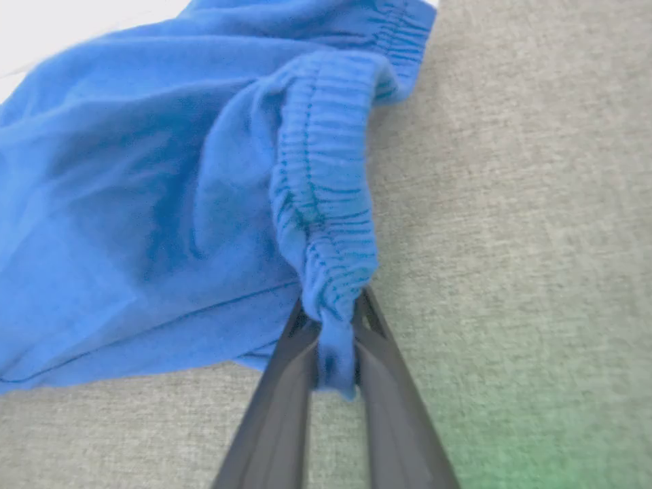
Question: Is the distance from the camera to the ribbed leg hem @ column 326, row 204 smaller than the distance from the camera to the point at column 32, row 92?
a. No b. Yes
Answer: b

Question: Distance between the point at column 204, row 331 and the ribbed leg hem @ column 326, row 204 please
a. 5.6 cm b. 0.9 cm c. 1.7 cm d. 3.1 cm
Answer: a

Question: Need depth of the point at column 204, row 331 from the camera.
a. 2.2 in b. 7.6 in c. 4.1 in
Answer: c

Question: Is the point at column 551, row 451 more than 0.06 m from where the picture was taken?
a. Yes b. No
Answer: a

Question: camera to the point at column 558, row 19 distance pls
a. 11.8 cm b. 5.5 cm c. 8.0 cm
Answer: a

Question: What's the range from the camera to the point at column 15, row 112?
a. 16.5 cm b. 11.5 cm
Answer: b

